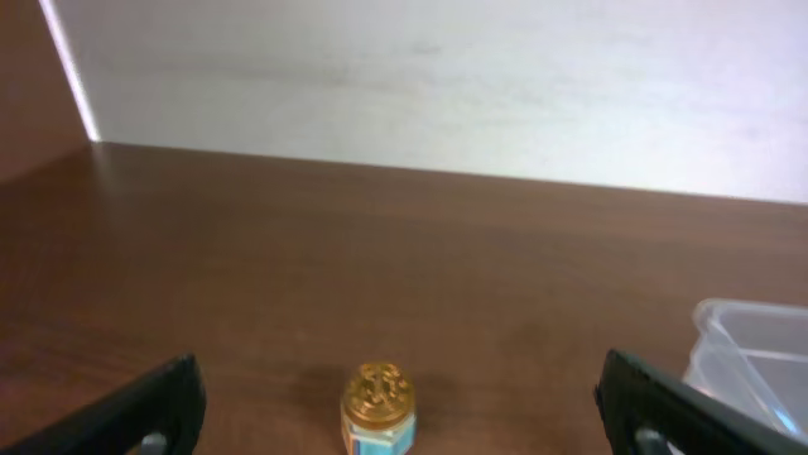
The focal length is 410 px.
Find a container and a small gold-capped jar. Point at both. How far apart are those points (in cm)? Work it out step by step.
Container: at (748, 370), depth ≈ 20.3 cm
Small gold-capped jar: at (380, 391), depth ≈ 22.6 cm
Offset in the image plane ≈ 18.6 cm
Depth offset = 22.6 − 20.3 = 2.3 cm
Straight-line distance = √(offset in the image plane² + depth offset²) = √(18.6² + 2.3²) = 18.7 cm
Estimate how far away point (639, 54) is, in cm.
51.9
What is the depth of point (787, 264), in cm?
45.8
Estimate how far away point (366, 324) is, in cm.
34.1
